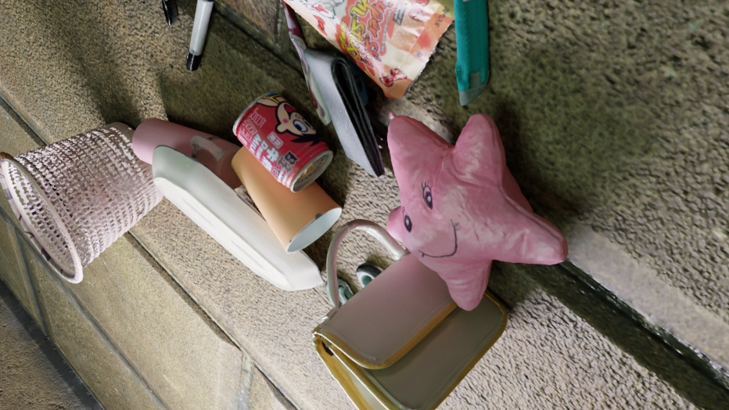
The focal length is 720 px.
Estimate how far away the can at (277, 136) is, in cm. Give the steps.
Opposite edges: (249, 105), (318, 177)
Real span across the view ≈ 10.6 cm
Span in pixels = √((318 − 249)² + (177 − 105)²) = 100 px
Distance from the camera = focal length × real span ÷ span in pixels = 720 × 10.6 ÷ 100 = 76.3 cm
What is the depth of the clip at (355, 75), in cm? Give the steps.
Opposite edges: (339, 52), (367, 104)
Real span across the view ≈ 5.6 cm
Span in pixels = √((367 − 339)² + (104 − 52)²) = 59 px
Distance from the camera = focal length × real span ÷ span in pixels = 720 × 5.6 ÷ 59 = 68.3 cm
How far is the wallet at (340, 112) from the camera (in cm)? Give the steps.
Opposite edges: (322, 51), (375, 176)
Real span across the view ≈ 12.8 cm
Span in pixels = √((375 − 322)² + (176 − 51)²) = 136 px
Distance from the camera = focal length × real span ÷ span in pixels = 720 × 12.8 ÷ 136 = 67.8 cm
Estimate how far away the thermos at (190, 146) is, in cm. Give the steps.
Opposite edges: (132, 147), (239, 179)
Real span across the view ≈ 14.7 cm
Span in pixels = √((239 − 132)² + (179 − 147)²) = 112 px
Distance from the camera = focal length × real span ÷ span in pixels = 720 × 14.7 ÷ 112 = 94.5 cm
